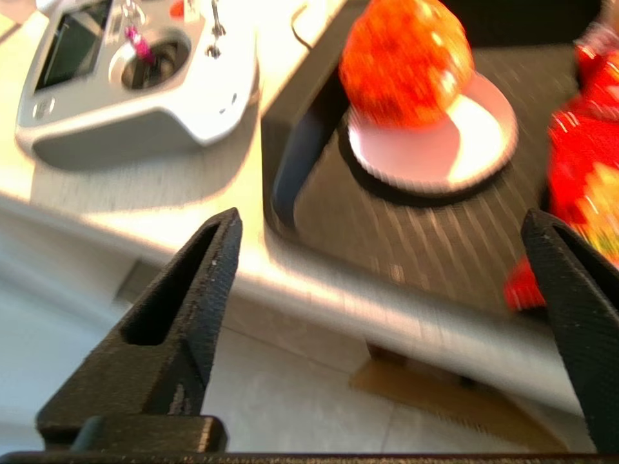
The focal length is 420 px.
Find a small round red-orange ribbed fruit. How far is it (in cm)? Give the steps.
Location: (407, 65)
Edge pixels: (340, 63), (472, 63)
Size in the image = 472 − 340 = 132 px
Physical size ≈ 7.9 cm
Distance = focal length × physical size ÷ size in the image = 420 × 7.9 ÷ 132 = 25.1 cm
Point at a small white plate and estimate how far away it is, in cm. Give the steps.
Location: (432, 160)
Edge pixels: (359, 163), (515, 118)
Size in the image = √((515 − 359)² + (163 − 118)²) = 162 px
Physical size ≈ 10.6 cm
Distance = focal length × physical size ÷ size in the image = 420 × 10.6 ÷ 162 = 27.5 cm
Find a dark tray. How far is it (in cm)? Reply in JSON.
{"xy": [438, 245], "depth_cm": 24.5}
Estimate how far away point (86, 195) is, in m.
0.292
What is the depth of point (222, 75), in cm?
25.4
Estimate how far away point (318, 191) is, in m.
0.264
